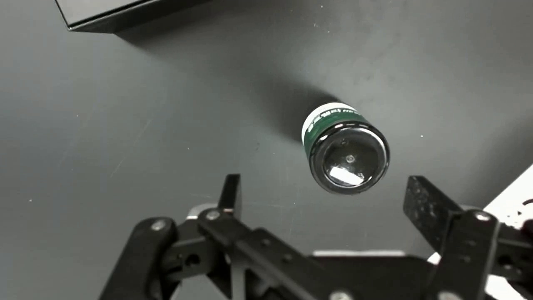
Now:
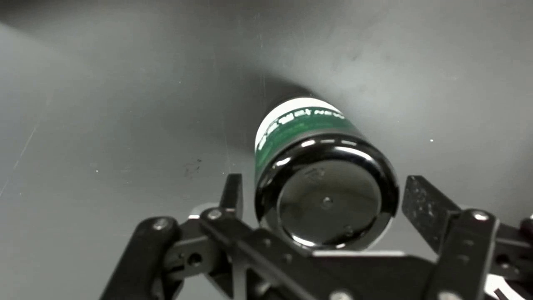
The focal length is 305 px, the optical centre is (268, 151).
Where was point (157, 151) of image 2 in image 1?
[229, 138]
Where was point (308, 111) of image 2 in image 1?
[339, 110]
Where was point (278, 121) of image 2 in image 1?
[320, 115]
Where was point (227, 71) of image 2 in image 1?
[282, 84]
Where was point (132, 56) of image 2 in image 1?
[220, 73]
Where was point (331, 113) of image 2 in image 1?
[352, 111]
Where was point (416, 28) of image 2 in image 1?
[410, 59]
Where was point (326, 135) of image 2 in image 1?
[349, 121]
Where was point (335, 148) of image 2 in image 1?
[355, 129]
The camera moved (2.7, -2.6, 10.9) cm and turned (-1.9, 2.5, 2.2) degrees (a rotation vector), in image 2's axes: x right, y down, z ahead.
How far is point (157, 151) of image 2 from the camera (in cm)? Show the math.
In image 1: (229, 138)
Lens distortion: small
With the camera's turn undone = (229, 138) rotated by (1.9, -2.5, -2.2) degrees = (215, 130)
Parallax in x = 215 - 157 = 58 px
Pixels from centre = 215 - 268 = -53 px
Depth = (focal length * move right - pixels from centre * move ahead) / parallax = (305 * 2.7 - (-53) * 10.9) / 58 = (823.5 - (-577.7)) / 58 = 1401.2 / 58 = 24.2 cm
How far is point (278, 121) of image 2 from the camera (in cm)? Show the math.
In image 1: (320, 115)
Lens distortion: small
With the camera's turn undone = (320, 115) rotated by (1.9, -2.5, -2.2) degrees = (305, 103)
Parallax in x = 305 - 278 = 27 px
Pixels from centre = 305 - 268 = 37 px
Depth = (focal length * move right - pixels from centre * move ahead) / parallax = (305 * 2.7 - 37 * 10.9) / 27 = (823.5 - 403.3) / 27 = 420.2 / 27 = 15.6 cm
